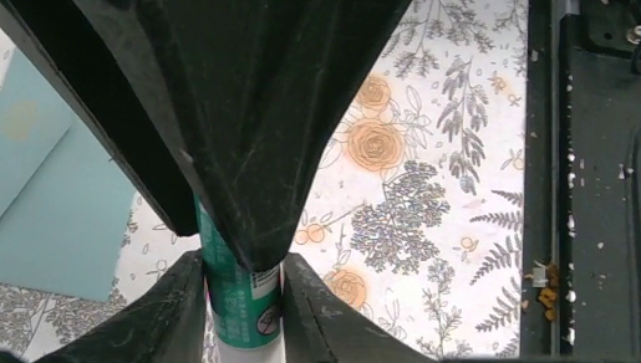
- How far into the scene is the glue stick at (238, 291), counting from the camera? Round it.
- 5 in
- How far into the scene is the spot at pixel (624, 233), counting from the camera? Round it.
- 16 in
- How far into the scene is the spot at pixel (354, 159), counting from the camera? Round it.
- 15 in
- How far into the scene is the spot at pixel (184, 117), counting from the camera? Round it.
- 3 in
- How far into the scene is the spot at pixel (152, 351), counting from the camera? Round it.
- 3 in
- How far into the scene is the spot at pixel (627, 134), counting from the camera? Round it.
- 17 in
